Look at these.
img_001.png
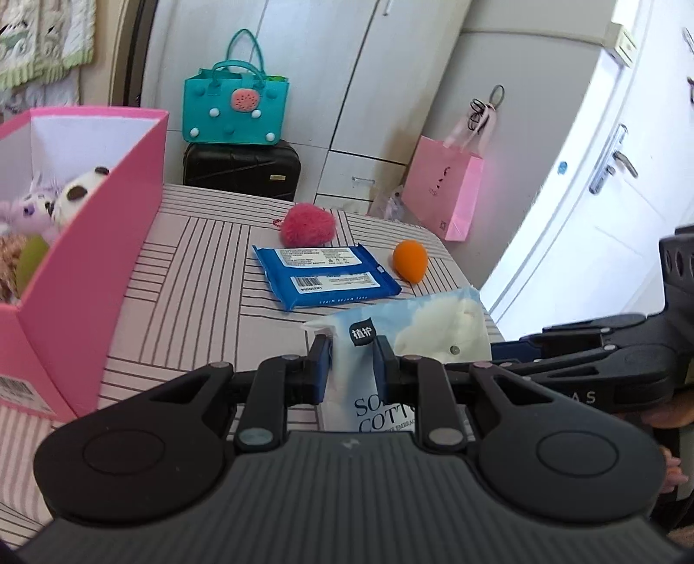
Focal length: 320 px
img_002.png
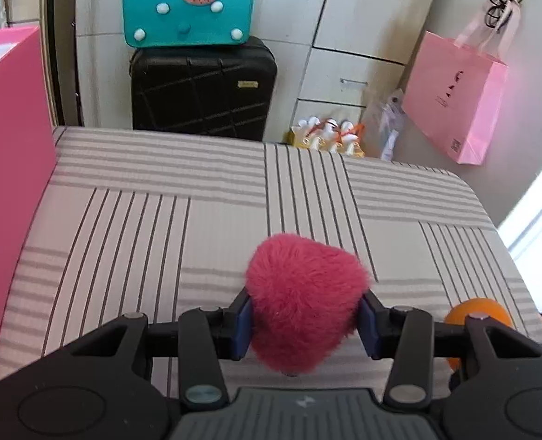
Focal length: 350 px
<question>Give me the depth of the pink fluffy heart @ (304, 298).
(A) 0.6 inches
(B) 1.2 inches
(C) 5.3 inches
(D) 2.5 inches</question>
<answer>C</answer>
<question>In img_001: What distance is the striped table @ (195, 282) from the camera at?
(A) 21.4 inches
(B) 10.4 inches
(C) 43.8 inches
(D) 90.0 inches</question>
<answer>B</answer>
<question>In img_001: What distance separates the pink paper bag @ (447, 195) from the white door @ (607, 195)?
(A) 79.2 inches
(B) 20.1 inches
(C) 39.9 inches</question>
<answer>B</answer>
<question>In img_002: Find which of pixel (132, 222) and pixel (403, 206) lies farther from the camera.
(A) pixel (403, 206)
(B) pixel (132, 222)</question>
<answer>A</answer>
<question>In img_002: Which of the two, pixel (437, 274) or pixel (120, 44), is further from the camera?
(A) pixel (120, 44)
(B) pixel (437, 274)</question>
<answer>A</answer>
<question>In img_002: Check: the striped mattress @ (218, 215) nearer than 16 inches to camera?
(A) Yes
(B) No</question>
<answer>A</answer>
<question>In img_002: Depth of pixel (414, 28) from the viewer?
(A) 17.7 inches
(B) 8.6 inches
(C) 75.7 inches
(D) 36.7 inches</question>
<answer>D</answer>
